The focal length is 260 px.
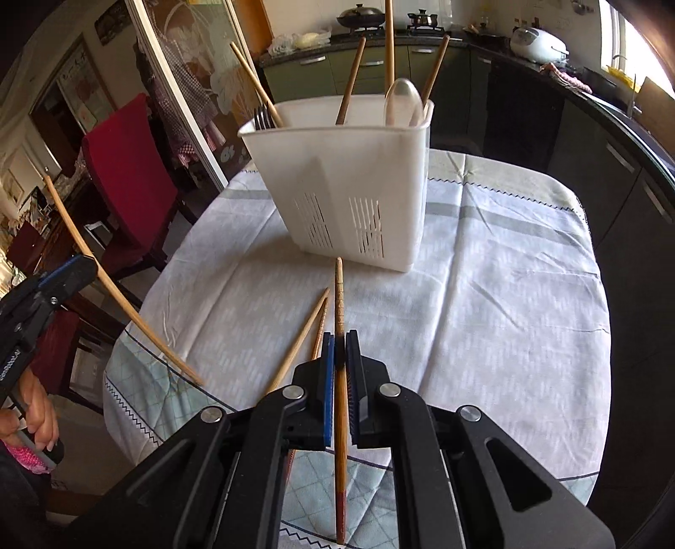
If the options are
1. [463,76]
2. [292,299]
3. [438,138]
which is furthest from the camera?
[438,138]

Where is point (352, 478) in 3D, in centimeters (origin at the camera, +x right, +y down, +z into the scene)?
(1.4, 15.8, 16.2)

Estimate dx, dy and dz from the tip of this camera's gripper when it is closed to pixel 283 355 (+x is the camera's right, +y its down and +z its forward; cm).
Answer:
(-5.0, 3.5, 10.4)

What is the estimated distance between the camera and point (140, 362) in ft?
0.836

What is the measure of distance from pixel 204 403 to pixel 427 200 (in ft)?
1.134

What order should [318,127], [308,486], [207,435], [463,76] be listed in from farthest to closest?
[463,76] > [308,486] > [318,127] > [207,435]

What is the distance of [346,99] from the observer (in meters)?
0.169

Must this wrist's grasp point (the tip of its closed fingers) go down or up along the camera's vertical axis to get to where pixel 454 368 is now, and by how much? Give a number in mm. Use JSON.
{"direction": "down", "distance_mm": 39}

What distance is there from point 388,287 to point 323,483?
191mm

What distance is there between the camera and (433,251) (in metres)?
0.261

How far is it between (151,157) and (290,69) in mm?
942

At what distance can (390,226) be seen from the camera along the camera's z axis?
7.98 inches

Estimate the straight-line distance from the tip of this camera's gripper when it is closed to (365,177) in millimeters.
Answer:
114

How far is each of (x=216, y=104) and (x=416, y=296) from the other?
1102 millimetres

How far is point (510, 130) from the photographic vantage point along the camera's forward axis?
89.8 cm

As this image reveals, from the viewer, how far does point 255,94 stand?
1.154m

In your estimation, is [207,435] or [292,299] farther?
[292,299]

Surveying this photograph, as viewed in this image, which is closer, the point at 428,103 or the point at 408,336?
the point at 428,103

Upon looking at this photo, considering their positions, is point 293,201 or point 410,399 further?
point 293,201

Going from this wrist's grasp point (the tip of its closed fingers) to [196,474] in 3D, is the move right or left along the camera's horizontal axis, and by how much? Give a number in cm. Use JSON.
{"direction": "left", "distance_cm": 3.5}

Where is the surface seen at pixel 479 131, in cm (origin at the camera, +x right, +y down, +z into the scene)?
(90.4, -92.6, 125.4)

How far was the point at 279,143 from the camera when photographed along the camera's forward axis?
0.539 ft

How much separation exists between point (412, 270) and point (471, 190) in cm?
15.7

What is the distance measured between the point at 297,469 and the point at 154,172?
1.208m

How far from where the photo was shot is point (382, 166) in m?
0.153

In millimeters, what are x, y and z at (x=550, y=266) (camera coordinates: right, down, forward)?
(243, -14, 219)

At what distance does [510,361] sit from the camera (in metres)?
0.184
